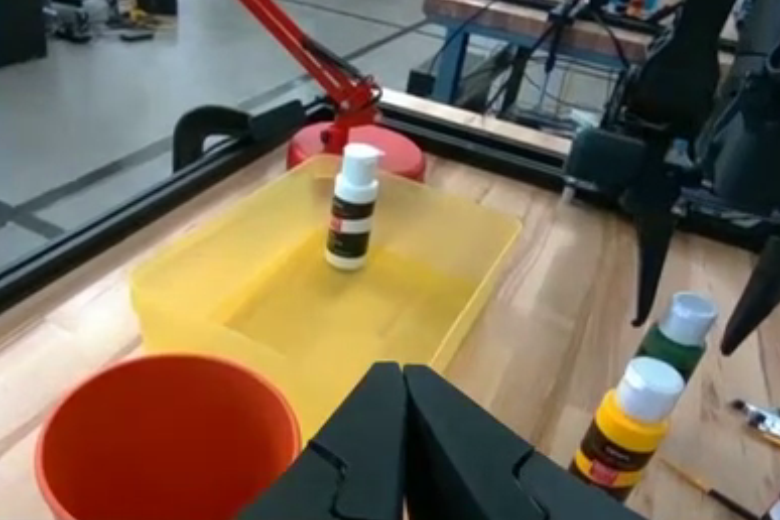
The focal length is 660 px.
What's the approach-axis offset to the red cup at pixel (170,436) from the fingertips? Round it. 5 inches.
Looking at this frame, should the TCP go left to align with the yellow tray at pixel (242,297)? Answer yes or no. Yes.
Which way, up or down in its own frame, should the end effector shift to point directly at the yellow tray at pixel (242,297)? Down.
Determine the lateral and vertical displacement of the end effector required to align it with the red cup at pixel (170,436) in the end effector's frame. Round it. Left 3 inches; down 4 inches.
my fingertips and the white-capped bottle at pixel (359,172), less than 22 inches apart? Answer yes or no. Yes.
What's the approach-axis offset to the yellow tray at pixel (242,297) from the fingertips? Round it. 14 inches.
